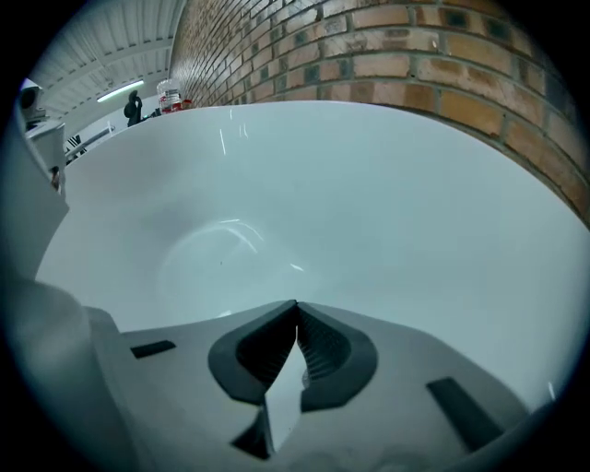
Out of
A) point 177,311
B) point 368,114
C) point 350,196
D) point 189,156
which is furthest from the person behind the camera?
point 189,156

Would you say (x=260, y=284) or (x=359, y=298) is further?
(x=260, y=284)

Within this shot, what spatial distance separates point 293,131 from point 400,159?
0.240 metres

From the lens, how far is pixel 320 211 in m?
0.324

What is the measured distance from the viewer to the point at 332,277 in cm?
33.6

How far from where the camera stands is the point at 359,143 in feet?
0.672

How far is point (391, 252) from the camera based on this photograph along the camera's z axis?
226 millimetres

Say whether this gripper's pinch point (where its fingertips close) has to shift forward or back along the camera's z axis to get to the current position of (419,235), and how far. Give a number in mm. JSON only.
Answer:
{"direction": "forward", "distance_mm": 74}

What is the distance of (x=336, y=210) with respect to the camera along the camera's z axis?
293mm

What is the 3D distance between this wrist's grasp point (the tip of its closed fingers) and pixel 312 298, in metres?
0.277

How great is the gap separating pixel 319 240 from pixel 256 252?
0.690 feet

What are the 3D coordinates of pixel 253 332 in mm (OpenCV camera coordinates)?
(-22, 53, 64)

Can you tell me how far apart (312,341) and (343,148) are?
288 millimetres

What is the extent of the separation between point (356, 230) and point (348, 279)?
4.75 inches

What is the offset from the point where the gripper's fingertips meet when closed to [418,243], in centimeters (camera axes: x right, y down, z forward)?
(21.0, -3.6, 7.8)

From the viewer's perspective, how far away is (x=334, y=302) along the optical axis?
1.049 feet

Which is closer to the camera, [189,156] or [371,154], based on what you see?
[371,154]

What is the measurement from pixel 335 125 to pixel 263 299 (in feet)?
1.454

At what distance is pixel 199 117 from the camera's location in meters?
0.426

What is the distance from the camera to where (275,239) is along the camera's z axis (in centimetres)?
43.5

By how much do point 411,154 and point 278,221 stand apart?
1.181ft

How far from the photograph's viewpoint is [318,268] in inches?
14.32

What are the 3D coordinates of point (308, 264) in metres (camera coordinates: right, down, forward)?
(0.037, 0.085, 0.383)

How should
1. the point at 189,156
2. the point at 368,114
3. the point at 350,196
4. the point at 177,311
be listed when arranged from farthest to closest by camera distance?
the point at 189,156 → the point at 177,311 → the point at 350,196 → the point at 368,114

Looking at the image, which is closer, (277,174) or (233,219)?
(277,174)

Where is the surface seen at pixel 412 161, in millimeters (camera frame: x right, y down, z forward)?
(176, -108, 158)

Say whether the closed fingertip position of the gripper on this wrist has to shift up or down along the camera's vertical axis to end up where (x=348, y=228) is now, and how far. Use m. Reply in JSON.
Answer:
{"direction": "up", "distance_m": 0.065}
